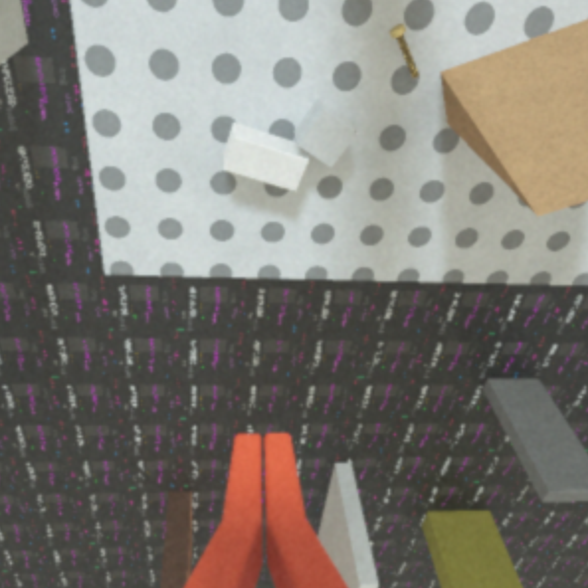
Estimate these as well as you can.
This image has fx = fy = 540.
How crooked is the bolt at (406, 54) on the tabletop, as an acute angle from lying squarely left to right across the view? 61°
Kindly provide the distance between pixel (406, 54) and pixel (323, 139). 3.4 in
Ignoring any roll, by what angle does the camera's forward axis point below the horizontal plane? 53°
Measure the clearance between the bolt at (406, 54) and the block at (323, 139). 2.2 in
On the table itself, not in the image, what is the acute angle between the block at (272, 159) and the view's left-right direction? 21°
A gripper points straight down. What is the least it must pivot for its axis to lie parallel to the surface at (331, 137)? 90°
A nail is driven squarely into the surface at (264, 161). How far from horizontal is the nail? 90°
